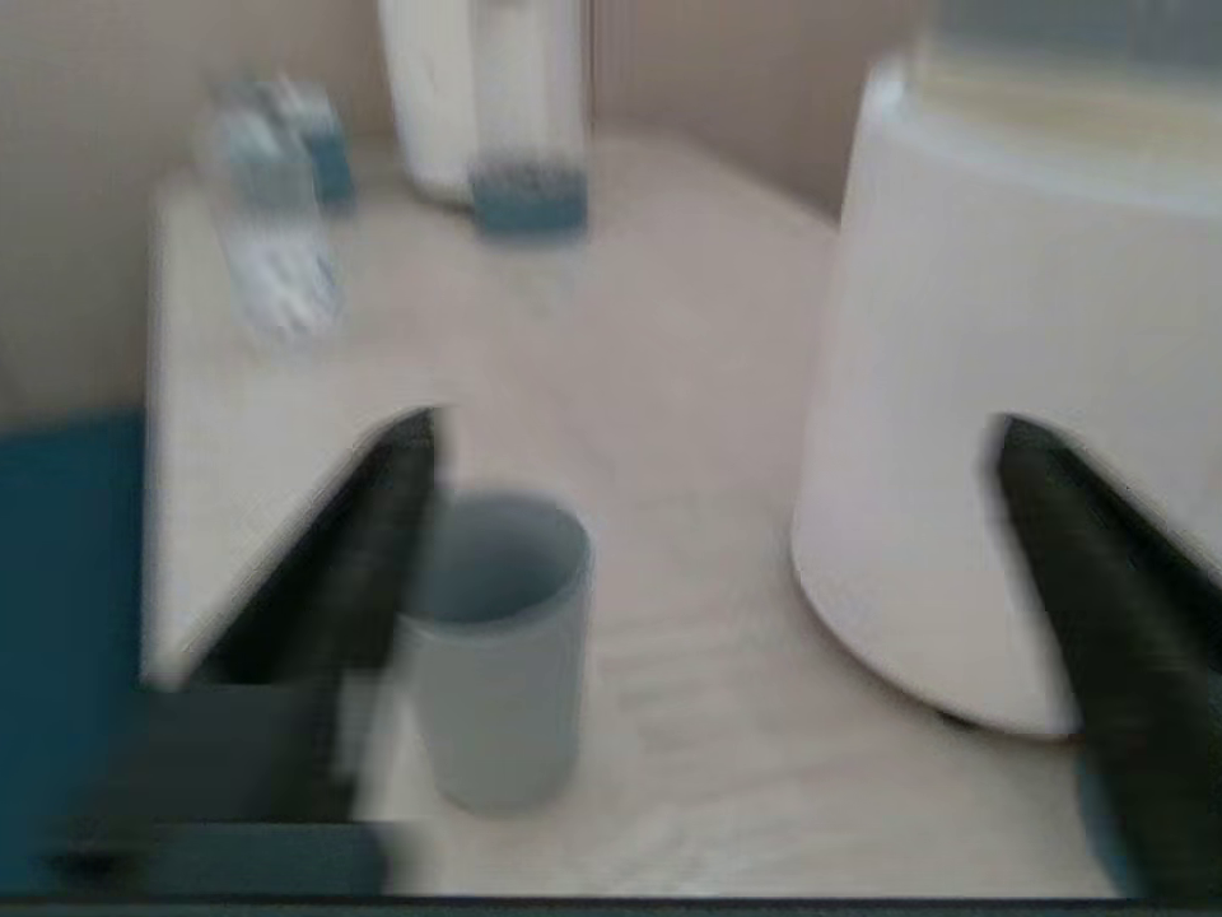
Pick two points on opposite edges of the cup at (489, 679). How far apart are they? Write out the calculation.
Real size ≈ 12.4 cm
Edge pixels: (480, 810), (504, 491)
Size in the image = sqrt((504 - 480)^2 + (810 - 491)^2) = 320 px
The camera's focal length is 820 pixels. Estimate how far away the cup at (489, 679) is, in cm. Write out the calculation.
Depth = focal length * real size / size in the image = 820 * 12.4 / 320 = 31.8 cm
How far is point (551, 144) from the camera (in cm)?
89.3
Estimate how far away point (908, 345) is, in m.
0.306
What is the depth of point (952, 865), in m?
0.308
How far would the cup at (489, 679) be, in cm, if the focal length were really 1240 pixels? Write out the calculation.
Depth = focal length * real size / size in the image = 1240 * 12.4 / 320 = 48.0 cm
